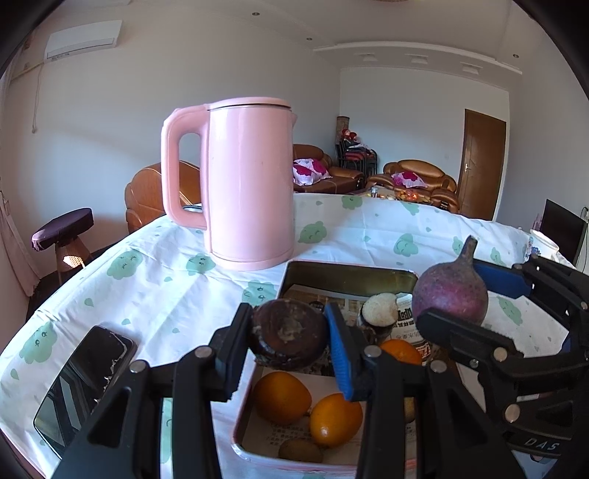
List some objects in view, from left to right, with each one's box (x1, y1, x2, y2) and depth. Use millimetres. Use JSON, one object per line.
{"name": "brown leather sofa", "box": [124, 161, 201, 233], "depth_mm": 1319}
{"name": "pink electric kettle", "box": [161, 97, 297, 271], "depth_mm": 286}
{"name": "orange fruit", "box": [253, 371, 312, 426], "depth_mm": 118}
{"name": "brown leather sofa", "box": [293, 144, 364, 194], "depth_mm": 3020}
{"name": "pink floral pillow", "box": [293, 159, 331, 186], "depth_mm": 2675}
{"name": "orange fruit", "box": [309, 393, 363, 448], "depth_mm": 104}
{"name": "brown leather sofa", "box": [366, 159, 460, 213], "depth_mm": 2879}
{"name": "orange fruit", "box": [380, 339, 422, 366], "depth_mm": 142}
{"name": "pink floral pillow", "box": [391, 171, 427, 188], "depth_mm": 2976}

